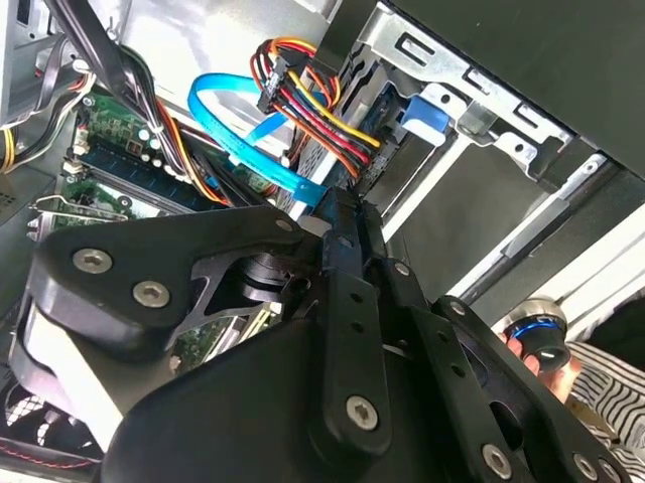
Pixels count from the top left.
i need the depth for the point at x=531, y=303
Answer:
41.5 cm
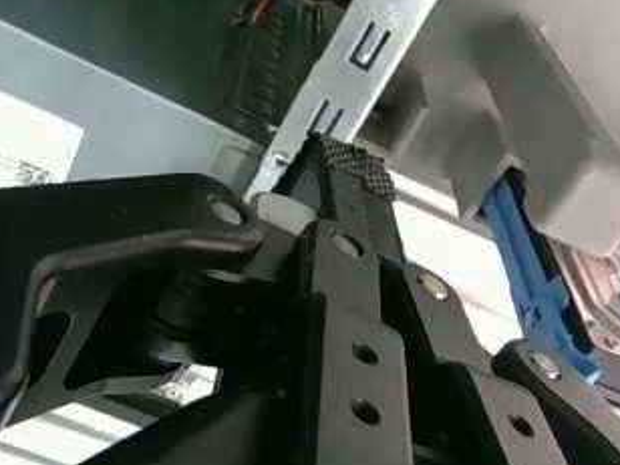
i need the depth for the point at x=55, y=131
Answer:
21.5 cm
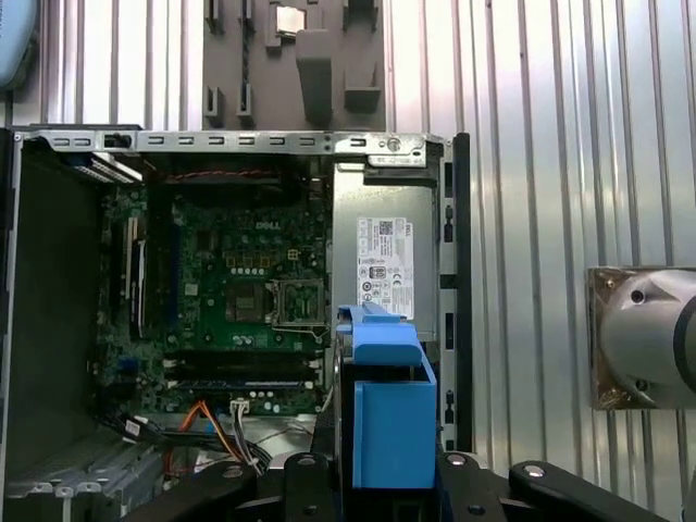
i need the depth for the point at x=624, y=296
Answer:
46.4 cm
